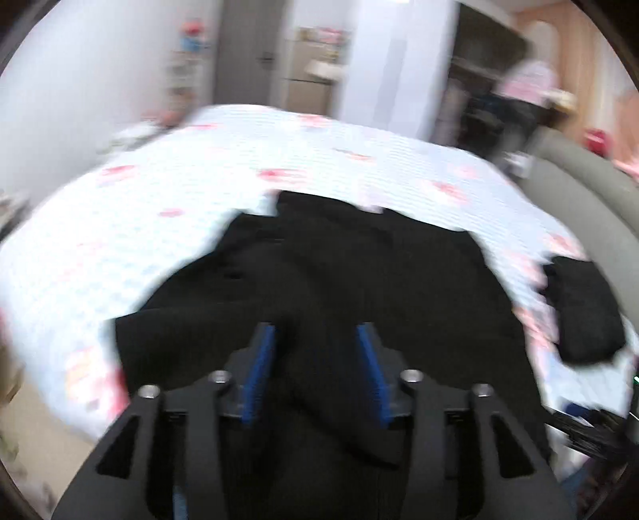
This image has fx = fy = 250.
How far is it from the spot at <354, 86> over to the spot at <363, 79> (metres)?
That's roughly 0.102 m.
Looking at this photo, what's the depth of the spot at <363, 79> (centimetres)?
155.8 cm or so.
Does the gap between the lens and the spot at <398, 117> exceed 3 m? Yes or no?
No
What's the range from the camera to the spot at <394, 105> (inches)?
64.6 in.
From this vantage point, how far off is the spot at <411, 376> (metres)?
0.072 m from the camera.
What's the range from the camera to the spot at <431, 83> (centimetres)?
144.5 cm.
